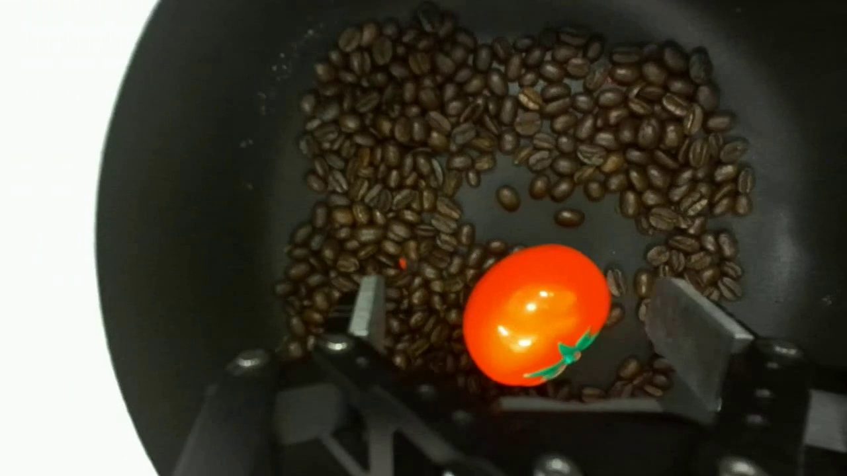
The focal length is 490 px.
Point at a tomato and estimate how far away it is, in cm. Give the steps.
Position in the image: (529, 291)
Edge pixels: (474, 362), (595, 264)
Size in pixels = √((595 - 474)² + (362 - 264)²) = 156 px
Physical size ≈ 5.9 cm
Distance = focal length · physical size / size in pixels = 490 · 5.9 / 156 = 18.5 cm
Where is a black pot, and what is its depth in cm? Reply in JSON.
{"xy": [179, 199], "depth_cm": 16.8}
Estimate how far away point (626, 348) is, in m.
0.22
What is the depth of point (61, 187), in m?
0.24
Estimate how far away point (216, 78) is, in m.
0.16
